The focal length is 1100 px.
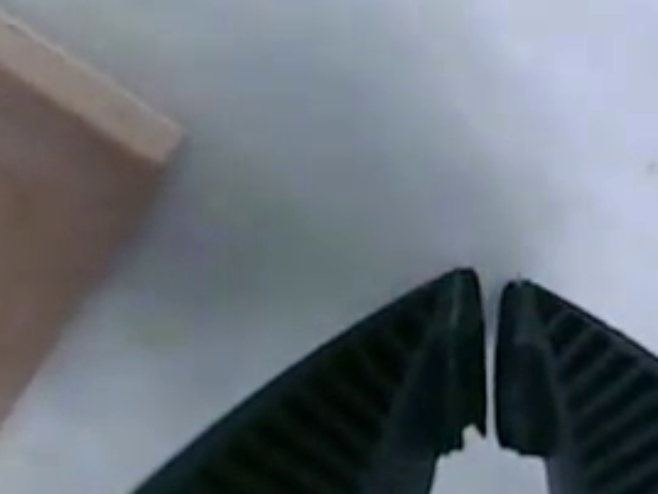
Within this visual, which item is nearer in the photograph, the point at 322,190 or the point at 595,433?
the point at 595,433

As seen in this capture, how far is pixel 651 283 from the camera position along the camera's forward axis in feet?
0.41

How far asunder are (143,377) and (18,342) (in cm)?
1.5

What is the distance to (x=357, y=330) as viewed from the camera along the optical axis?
11.6 centimetres

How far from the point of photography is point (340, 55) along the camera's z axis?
0.12 meters

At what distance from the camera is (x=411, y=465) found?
10.9 centimetres

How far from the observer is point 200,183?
5.12 inches

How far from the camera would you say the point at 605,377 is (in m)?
0.11

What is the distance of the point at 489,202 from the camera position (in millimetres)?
125

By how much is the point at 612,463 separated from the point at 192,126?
0.06 m

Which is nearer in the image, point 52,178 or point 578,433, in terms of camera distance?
point 578,433

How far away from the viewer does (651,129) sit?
11.7 centimetres

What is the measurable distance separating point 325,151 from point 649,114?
0.04m

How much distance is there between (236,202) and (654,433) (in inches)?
2.18

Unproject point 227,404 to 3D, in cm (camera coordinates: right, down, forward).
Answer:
(-1.2, 2.0, 14.6)

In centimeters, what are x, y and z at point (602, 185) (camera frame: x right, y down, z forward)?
(3.0, -0.7, 12.1)

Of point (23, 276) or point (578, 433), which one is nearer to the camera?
point (578, 433)

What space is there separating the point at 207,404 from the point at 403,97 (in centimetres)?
5.0

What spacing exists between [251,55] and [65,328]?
0.146ft

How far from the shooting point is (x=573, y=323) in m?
0.12

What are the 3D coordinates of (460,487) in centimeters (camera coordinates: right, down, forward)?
(1.7, 3.2, 14.8)
